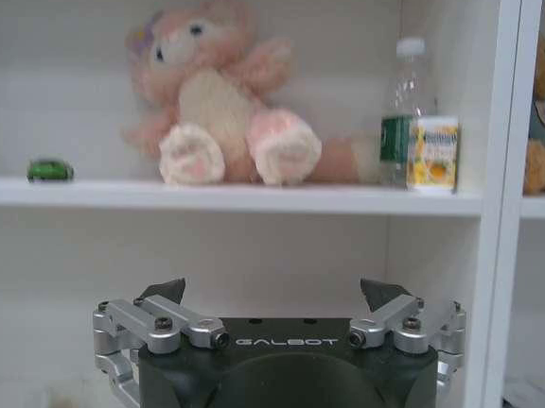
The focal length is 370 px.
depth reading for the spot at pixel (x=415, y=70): 44.8 centimeters
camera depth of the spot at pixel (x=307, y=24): 56.2 centimeters
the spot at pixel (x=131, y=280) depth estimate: 59.1 centimeters
